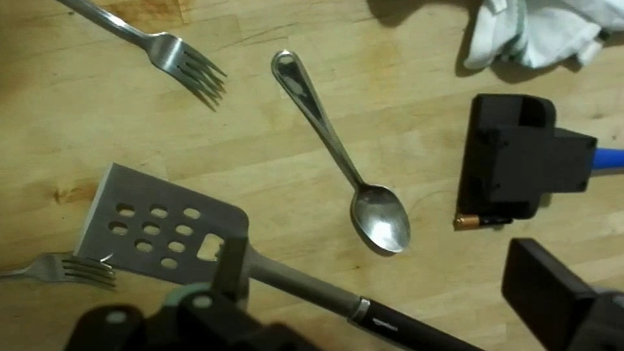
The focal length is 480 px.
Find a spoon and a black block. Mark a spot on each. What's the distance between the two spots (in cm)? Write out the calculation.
Spoon: at (346, 166), depth ≈ 40.1 cm
Black block: at (523, 158), depth ≈ 37.3 cm
Gap across the image ≈ 13.4 cm
Depth gap = 40.1 - 37.3 = 2.8 cm
Total distance = √(gap across the image² + depth gap²) = √(13.4² + 2.8²) = 13.7 cm
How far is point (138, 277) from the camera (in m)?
0.426
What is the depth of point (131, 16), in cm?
35.7
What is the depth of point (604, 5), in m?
0.347
